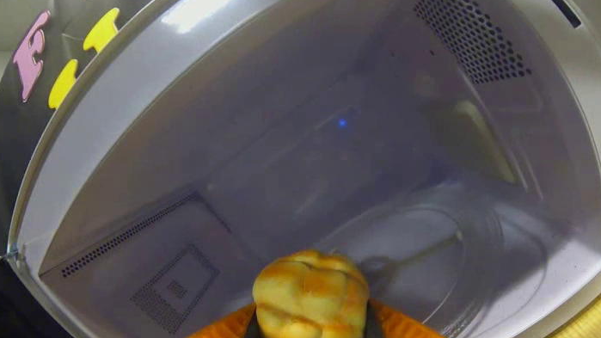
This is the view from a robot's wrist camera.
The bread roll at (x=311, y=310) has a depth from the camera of 0.105 m.
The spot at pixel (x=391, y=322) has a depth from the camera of 0.101 m.
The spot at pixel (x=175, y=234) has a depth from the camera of 0.253 m.
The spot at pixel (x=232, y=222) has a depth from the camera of 0.339 m.
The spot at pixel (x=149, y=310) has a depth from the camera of 0.167 m.
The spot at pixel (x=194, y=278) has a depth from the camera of 0.237 m.
